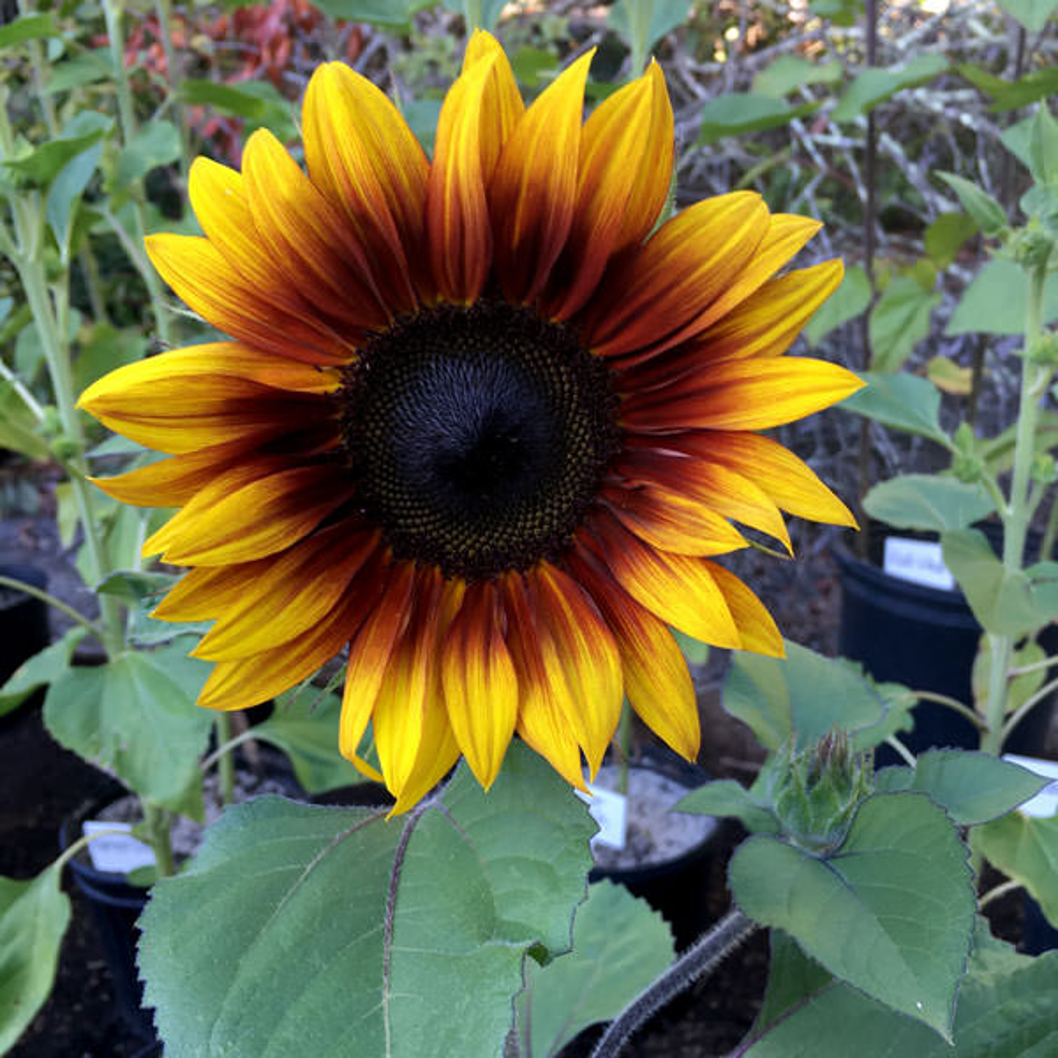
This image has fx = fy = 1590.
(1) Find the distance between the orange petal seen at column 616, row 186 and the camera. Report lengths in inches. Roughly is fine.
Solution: 12 inches.
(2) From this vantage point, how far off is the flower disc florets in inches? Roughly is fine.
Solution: 13 inches.
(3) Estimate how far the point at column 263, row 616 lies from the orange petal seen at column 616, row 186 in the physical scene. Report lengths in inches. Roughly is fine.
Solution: 4 inches.
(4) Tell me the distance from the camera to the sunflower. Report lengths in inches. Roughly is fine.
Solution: 13 inches.
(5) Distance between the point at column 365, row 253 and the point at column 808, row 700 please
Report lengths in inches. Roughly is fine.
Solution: 6 inches.
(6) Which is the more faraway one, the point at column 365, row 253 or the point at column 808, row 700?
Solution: The point at column 808, row 700.
